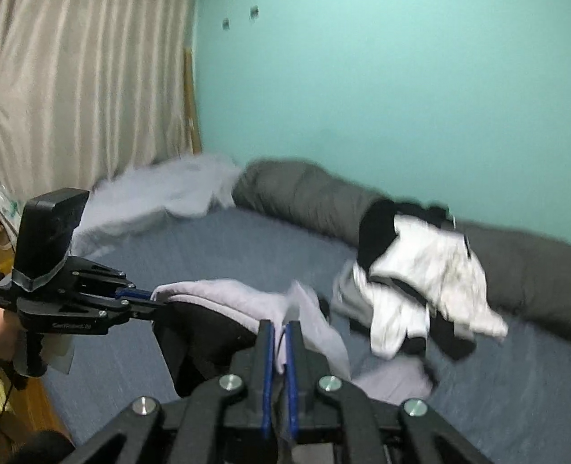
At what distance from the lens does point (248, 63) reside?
58.62 inches

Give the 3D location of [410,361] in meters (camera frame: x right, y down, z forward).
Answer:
(0.321, 0.321, 0.591)

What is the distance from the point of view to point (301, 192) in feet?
3.948

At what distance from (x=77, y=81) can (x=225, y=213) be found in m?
1.299

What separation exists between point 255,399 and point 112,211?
1230 mm

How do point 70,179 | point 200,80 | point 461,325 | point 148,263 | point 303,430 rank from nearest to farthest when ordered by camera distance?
point 303,430 < point 461,325 < point 148,263 < point 70,179 < point 200,80

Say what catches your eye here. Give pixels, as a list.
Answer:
- dark grey rolled duvet (540, 272)

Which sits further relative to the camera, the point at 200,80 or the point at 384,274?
the point at 200,80

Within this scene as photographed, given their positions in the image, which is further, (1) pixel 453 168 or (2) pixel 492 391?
(1) pixel 453 168

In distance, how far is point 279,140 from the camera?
1.548 m

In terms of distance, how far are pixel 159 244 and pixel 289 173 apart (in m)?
0.660

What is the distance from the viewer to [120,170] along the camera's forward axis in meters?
1.618

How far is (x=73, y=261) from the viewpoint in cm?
22.9

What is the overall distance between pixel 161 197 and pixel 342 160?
908 millimetres

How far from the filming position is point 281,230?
1.201 m

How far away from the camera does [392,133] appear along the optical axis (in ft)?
3.750

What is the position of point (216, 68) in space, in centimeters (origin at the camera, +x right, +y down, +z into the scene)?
(-47.4, -116.1, 165.9)

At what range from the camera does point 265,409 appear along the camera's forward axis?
0.069 meters
